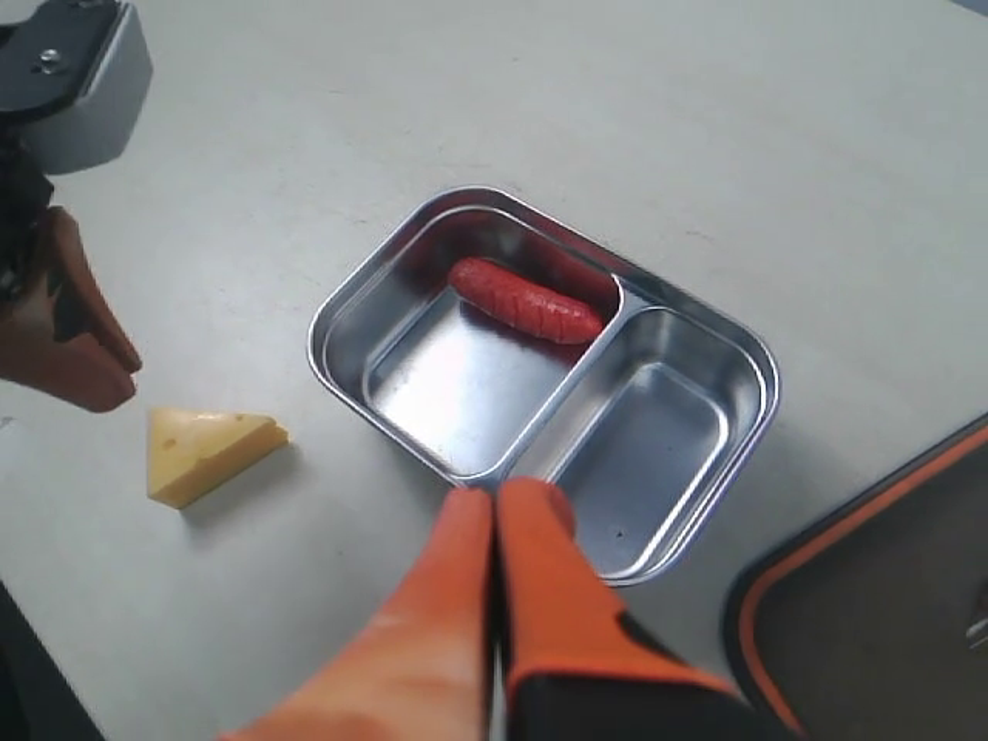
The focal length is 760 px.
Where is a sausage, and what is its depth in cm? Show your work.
Pixel: (541, 312)
Endpoints: (514, 328), (533, 284)
Size in the image = sqrt((533 - 514)**2 + (328 - 284)**2) = 48 px
Actual size ~ 2.8 cm
Distance from the camera = focal length * actual size / size in the image = 760 * 2.8 / 48 = 44.3 cm
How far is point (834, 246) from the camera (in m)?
0.468
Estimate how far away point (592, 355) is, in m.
0.398
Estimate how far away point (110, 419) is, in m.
0.465
